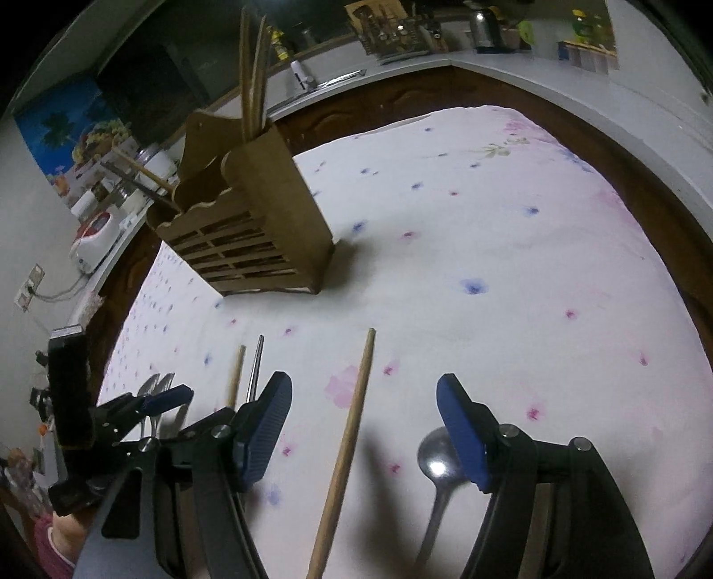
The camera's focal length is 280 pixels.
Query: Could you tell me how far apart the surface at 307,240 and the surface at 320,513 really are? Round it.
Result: They're about 8 inches apart.
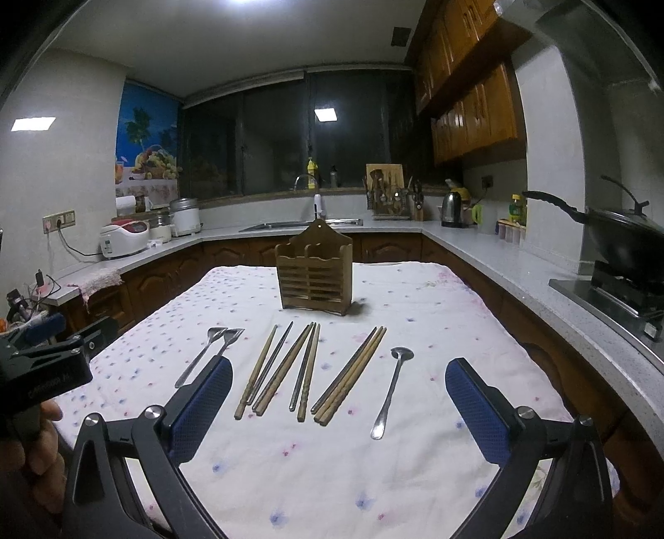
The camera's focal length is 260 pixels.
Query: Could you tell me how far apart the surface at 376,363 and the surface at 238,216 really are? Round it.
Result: They're about 76 inches apart.
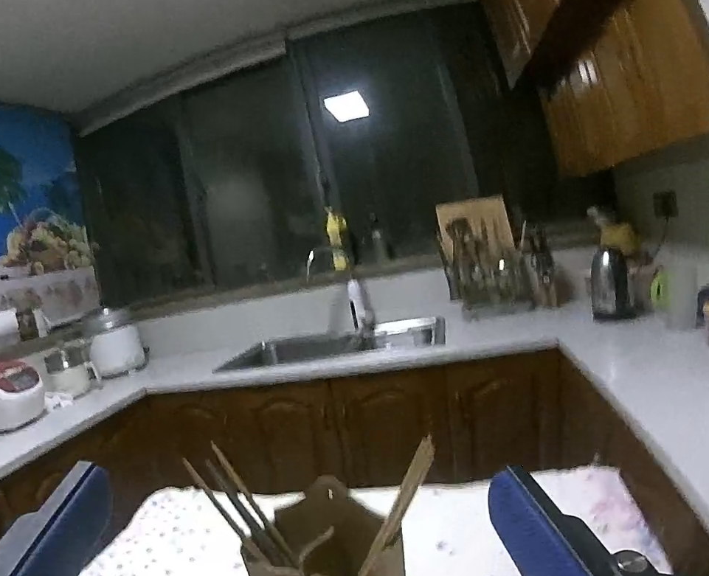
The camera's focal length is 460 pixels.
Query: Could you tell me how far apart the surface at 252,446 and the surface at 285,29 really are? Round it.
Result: They're about 72 inches apart.
